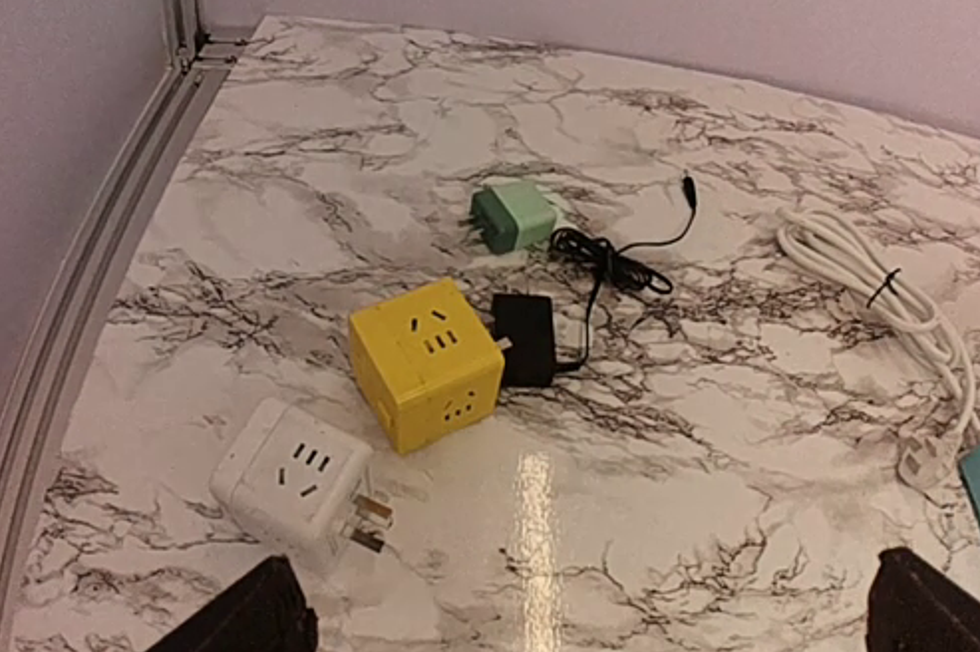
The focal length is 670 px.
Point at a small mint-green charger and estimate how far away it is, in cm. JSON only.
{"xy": [515, 215], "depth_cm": 43.0}
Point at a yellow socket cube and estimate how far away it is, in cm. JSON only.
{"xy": [422, 360], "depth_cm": 30.9}
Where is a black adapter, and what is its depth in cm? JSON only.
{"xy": [527, 340], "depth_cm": 37.4}
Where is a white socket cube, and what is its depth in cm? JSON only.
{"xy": [295, 474], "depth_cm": 25.8}
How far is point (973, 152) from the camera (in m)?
0.716
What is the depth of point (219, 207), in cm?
41.4
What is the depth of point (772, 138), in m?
0.616
